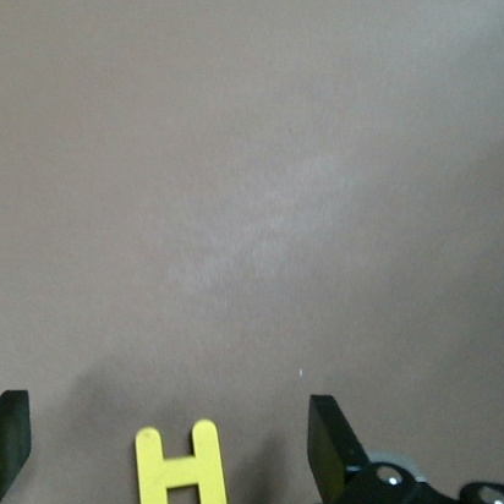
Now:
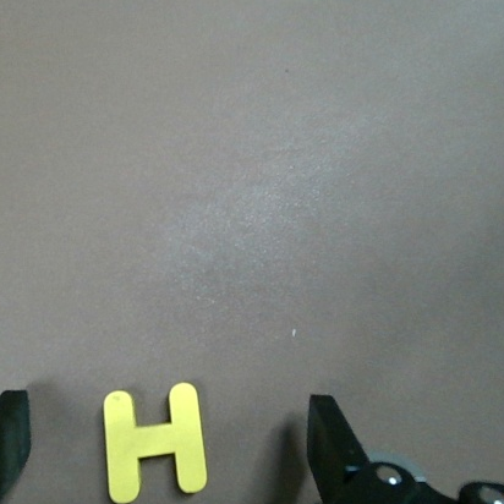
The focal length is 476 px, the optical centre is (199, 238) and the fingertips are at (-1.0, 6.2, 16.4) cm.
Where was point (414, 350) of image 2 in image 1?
[415, 363]
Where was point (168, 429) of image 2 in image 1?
[192, 461]
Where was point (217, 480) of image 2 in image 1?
out of view
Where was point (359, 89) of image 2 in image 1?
[355, 148]
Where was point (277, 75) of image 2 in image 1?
[281, 136]
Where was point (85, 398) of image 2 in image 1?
[116, 431]
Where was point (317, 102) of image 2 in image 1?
[319, 160]
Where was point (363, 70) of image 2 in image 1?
[360, 130]
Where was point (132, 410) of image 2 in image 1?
[160, 445]
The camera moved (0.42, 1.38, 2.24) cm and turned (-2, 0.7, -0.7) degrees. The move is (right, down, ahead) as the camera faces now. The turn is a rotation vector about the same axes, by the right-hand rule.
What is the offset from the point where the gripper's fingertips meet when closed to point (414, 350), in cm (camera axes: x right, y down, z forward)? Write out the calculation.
In image 1: (415, 363)
Lens distortion: small
Corrected for the turn = (415, 363) rotated by (2, -0.7, 0.7) degrees = (405, 347)
Disparity in x = 405 − 414 = -9 px, too small to triangulate
Depth ≈ 16.9 cm
Right of the camera = (x − centre x) × depth / focal length = (414 − 199) × 16.9 / 476 = 7.6 cm
Down from the camera = (y − centre y) × depth / focal length = (350 − 238) × 16.9 / 476 = 4.0 cm
From the fingertips = (right, down, depth) − fingertips = (7.6, 4.0, 16.9) − (-1.0, 6.2, 16.4) = (8.6, -2.2, 0.5) cm
Between the fingers? no
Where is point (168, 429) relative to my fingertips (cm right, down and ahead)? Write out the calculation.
In image 1: (192, 461)
Lens distortion: small
Corrected for the turn = (192, 461) rotated by (2, -0.7, 0.7) degrees = (184, 441)
Disparity in x = 184 − 168 = 16 px
Pixels from centre = 184 − 199 = -15 px
Depth = (focal length × move right − pixels from centre × move ahead) / disparity = (476 × 0.42 − (-15) × 2.24) / 16 = (199.92 − (-33.6)) / 16 = 233.52 / 16 = 14.6 cm
Right of the camera = (x − centre x) × depth / focal length = (168 − 199) × 14.6 / 476 = -1.0 cm
Down from the camera = (y − centre y) × depth / focal length = (429 − 238) × 14.6 / 476 = 5.9 cm
From the fingertips = (right, down, depth) − fingertips = (-1.0, 5.9, 14.6) − (-1.0, 6.2, 16.4) = (0.0, -0.3, -1.8) cm
Between the fingers? yes
